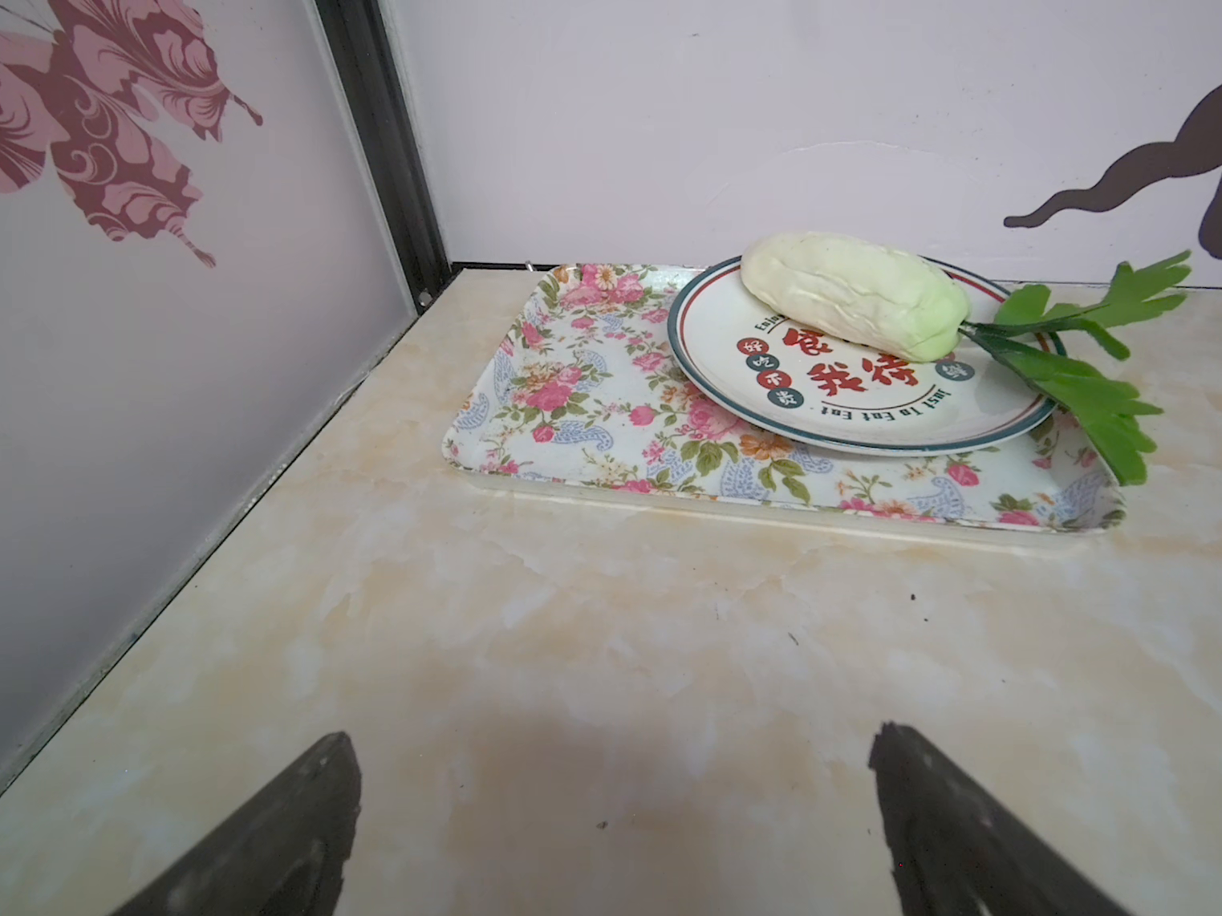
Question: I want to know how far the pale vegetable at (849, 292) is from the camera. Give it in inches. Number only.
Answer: 11.3

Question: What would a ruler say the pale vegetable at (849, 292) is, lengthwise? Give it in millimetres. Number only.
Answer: 122

